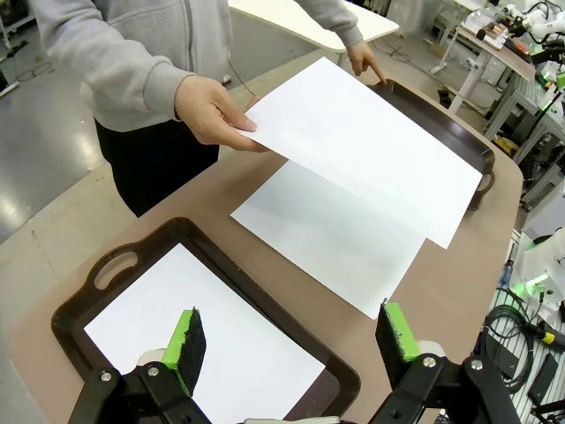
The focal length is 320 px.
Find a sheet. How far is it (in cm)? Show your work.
Location: (357, 251)
Edge pixels: (260, 187), (400, 279)
Size in pixels = √((400 - 260)² + (279 - 187)²) = 168 px
True size ≈ 30.2 cm
Distance from the camera = focal length · true size / size in pixels = 320 · 30.2 / 168 = 57.5 cm
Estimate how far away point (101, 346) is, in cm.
38.3
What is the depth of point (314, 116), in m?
0.420
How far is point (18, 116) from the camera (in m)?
1.748
